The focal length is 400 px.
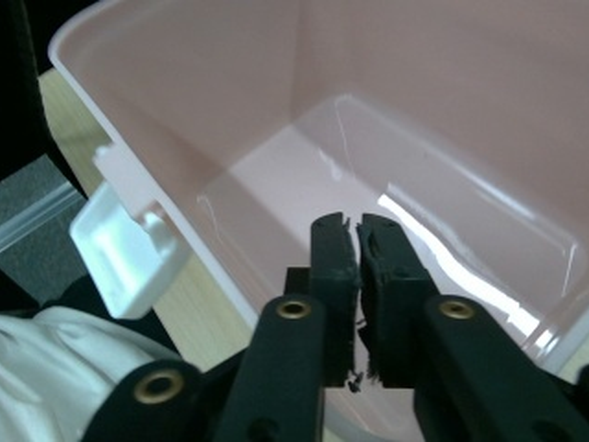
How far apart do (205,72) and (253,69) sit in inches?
1.25

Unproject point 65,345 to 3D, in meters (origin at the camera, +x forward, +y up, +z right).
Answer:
(0.265, -0.080, -0.147)

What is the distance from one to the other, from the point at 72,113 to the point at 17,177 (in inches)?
47.99

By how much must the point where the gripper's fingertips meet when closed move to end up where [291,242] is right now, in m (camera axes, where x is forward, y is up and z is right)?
(0.131, -0.006, -0.017)

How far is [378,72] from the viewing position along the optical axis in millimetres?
260

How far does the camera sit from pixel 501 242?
212mm

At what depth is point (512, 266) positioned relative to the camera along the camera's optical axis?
204 mm

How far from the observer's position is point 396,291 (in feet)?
0.247

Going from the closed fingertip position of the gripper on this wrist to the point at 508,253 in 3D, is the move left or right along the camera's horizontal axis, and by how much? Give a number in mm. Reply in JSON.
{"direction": "right", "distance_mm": 100}

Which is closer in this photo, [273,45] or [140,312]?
[140,312]

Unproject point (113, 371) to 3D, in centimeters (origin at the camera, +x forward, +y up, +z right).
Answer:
(25.1, -9.2, -11.1)

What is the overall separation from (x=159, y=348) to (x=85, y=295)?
0.101 meters

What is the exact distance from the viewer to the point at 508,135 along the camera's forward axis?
200 mm

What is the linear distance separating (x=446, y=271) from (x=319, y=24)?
170mm

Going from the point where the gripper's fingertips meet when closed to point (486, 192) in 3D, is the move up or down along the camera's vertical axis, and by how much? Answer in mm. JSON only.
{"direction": "up", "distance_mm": 23}

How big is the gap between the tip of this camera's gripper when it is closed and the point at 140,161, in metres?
0.066

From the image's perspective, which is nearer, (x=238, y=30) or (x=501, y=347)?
(x=501, y=347)

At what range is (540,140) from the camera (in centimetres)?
18.4

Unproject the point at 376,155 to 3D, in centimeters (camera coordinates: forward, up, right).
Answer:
(26.4, 4.4, 5.5)

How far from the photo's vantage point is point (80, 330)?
0.274 m

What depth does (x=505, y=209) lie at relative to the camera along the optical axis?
0.222m

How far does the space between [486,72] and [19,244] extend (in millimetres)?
1361

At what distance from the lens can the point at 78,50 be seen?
0.183m

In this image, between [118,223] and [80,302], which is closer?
[118,223]

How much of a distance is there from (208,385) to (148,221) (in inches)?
2.41

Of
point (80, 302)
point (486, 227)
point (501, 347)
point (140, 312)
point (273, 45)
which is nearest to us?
point (501, 347)

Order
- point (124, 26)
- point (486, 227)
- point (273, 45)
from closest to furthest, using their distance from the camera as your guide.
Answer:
point (124, 26)
point (486, 227)
point (273, 45)
